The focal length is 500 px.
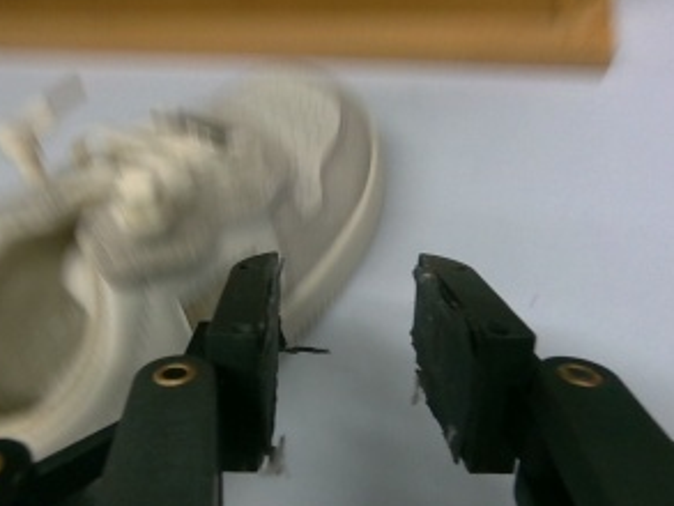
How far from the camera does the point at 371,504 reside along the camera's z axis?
0.123 metres

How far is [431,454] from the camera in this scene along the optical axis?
0.128 m

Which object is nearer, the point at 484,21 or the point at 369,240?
the point at 369,240

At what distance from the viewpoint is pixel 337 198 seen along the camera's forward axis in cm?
13.7

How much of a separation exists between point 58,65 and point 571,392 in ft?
0.938

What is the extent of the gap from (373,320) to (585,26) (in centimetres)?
14.5

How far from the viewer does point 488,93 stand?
199mm

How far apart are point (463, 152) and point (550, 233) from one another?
0.044 m

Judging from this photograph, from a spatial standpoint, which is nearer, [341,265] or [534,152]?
[341,265]

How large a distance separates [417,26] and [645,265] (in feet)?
0.430

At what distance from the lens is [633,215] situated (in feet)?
0.522

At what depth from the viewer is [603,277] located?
5.88 inches

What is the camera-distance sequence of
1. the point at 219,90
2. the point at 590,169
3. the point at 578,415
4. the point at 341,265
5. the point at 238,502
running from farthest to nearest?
the point at 219,90 > the point at 590,169 > the point at 341,265 > the point at 238,502 > the point at 578,415

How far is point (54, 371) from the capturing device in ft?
0.393

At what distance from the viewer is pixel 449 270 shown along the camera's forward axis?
0.316ft

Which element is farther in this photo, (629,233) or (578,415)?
(629,233)

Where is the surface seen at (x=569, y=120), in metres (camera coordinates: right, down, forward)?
(0.083, -0.047, 0.185)

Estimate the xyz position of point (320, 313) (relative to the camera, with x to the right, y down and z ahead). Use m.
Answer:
(-0.005, 0.019, 0.154)

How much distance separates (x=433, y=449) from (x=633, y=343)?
0.061 m

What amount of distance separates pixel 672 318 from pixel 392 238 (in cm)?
8.0

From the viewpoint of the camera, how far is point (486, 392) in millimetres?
74

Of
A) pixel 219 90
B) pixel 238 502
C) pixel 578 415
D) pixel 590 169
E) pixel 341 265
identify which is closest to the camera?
pixel 578 415

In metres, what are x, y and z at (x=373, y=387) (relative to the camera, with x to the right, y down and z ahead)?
(0.010, 0.038, 0.140)
